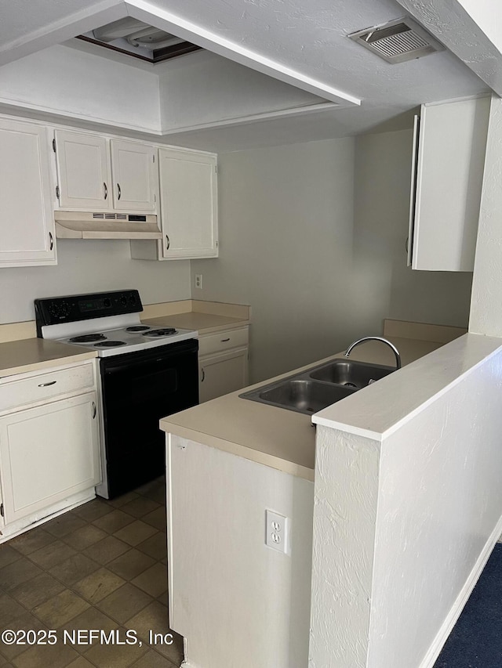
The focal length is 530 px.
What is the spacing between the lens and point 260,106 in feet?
8.69

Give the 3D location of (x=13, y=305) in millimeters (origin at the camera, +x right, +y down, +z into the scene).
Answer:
(-1399, -166, 3107)

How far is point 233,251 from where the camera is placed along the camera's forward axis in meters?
3.98

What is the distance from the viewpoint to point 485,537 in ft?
7.96

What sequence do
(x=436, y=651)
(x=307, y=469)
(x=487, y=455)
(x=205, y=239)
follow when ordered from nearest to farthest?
(x=307, y=469), (x=436, y=651), (x=487, y=455), (x=205, y=239)

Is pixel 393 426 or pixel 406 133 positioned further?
pixel 406 133

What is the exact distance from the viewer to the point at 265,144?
3525mm

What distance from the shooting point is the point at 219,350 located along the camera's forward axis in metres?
3.74

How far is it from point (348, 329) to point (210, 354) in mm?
961

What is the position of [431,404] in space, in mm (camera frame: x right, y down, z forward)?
(494, 194, 1445)

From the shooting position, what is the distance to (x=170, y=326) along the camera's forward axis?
12.0ft

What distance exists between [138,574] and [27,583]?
48 centimetres

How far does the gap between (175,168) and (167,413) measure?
1.65m

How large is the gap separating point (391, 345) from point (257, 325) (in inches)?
72.2

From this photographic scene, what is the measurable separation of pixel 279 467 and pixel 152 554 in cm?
135

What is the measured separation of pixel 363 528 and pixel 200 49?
241cm

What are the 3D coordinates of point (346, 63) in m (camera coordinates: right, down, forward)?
(0.34, -0.96, 1.88)

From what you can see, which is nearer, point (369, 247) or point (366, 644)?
point (366, 644)

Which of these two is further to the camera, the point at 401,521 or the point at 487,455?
the point at 487,455

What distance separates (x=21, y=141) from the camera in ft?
8.84

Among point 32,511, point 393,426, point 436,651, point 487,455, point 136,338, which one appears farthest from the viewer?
point 136,338

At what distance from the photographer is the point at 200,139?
3.31m

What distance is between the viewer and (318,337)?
3600mm
